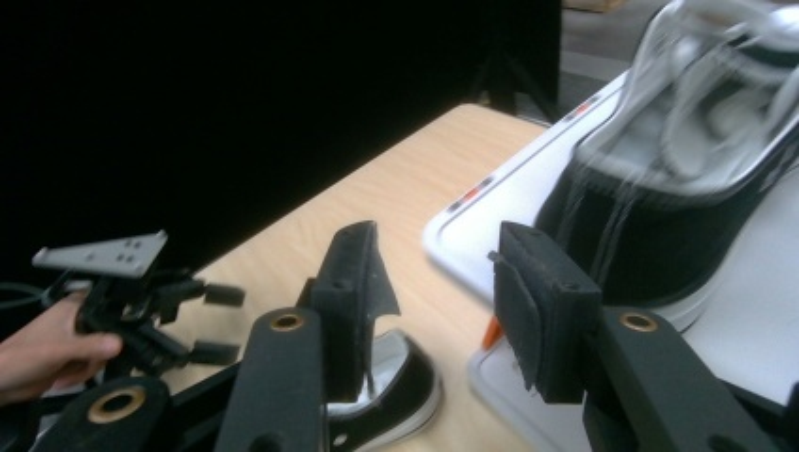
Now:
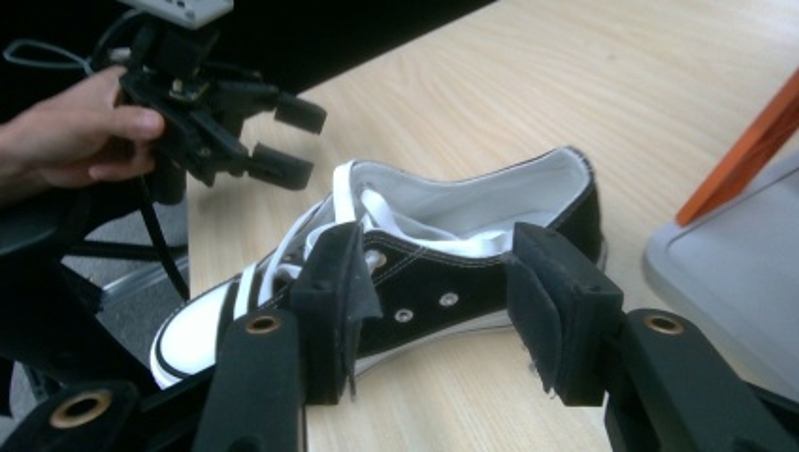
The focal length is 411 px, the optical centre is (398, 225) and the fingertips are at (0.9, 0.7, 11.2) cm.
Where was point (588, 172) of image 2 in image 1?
[406, 347]
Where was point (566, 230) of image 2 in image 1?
[404, 384]
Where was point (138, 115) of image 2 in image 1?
[101, 342]
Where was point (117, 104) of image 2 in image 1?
[79, 332]
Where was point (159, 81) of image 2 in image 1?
[113, 308]
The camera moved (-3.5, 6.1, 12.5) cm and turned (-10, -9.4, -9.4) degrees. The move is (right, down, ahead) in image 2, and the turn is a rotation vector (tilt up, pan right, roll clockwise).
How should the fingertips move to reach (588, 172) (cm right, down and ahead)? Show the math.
Same point in image 1: (406, 347)
Lens distortion: small
Corrected for the turn = (406, 347) rotated by (10, 9.4, 9.4) degrees = (459, 278)
Disparity in x = 459 − 588 = -129 px
Pixels from centre = 459 − 398 = 61 px
Depth = (focal length × move right − pixels from centre × move ahead) ÷ disparity = (411 × (-3.5) − 61 × 12.5) ÷ (-129) = (-1438.5 − 762.5) ÷ (-129) = -2201 ÷ (-129) = 17.1 cm
Right of the camera = (x − centre x) × depth ÷ focal length = (588 − 398) × 17.1 ÷ 411 = 7.9 cm
Down from the camera = (y − centre y) × depth ÷ focal length = (172 − 225) × 17.1 ÷ 411 = -2.2 cm
Offset = (right, down, depth) − fingertips = (7.9, -2.2, 17.1) − (0.9, 0.7, 11.2) = (7.0, -2.9, 5.9) cm
Between the fingers? no
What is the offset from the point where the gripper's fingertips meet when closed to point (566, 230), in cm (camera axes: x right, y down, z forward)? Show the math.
Same point in image 1: (404, 384)
Lens distortion: small
Corrected for the turn = (404, 384) rotated by (10, 9.4, 9.4) degrees = (451, 312)
Disparity in x = 451 − 566 = -115 px
Pixels from centre = 451 − 398 = 53 px
Depth = (focal length × move right − pixels from centre × move ahead) ÷ disparity = (411 × (-3.5) − 53 × 12.5) ÷ (-115) = (-1438.5 − 662.5) ÷ (-115) = -2101 ÷ (-115) = 18.3 cm
Right of the camera = (x − centre x) × depth ÷ focal length = (566 − 398) × 18.3 ÷ 411 = 7.5 cm
Down from the camera = (y − centre y) × depth ÷ focal length = (230 − 225) × 18.3 ÷ 411 = 0.2 cm
Offset = (right, down, depth) − fingertips = (7.5, 0.2, 18.3) − (0.9, 0.7, 11.2) = (6.6, -0.5, 7.1) cm
Between the fingers? no
